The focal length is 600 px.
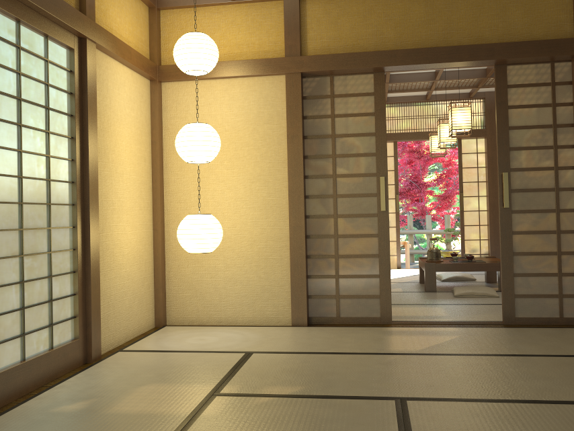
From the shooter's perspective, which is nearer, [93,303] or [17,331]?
[17,331]

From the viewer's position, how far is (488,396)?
10.2 feet

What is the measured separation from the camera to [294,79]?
5234 mm

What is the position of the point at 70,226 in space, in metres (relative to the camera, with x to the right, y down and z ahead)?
(-1.44, 0.07, 3.95)

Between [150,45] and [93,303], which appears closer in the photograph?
[93,303]

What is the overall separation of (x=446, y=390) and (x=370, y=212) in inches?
90.4

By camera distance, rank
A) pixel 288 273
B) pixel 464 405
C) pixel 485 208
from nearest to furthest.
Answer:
pixel 464 405
pixel 288 273
pixel 485 208

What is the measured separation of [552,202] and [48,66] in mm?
4091

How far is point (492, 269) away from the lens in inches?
282

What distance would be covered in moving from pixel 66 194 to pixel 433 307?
380 centimetres

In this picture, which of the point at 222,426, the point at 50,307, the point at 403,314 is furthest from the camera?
the point at 403,314

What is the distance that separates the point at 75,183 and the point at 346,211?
2394 millimetres

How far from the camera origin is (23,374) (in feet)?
10.9

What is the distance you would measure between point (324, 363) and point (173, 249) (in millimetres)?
2125

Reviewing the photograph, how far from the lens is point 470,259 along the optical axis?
742cm

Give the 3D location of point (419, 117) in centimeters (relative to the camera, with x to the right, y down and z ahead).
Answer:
(231, -171, 1037)

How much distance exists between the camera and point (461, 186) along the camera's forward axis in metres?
10.4

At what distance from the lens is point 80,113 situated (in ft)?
13.3

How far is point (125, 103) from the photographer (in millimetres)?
4819

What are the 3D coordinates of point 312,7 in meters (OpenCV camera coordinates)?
(0.23, -1.84, 5.26)

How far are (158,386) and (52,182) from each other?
4.69 feet

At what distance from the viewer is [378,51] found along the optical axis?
5109 millimetres

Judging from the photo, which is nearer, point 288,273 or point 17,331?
point 17,331
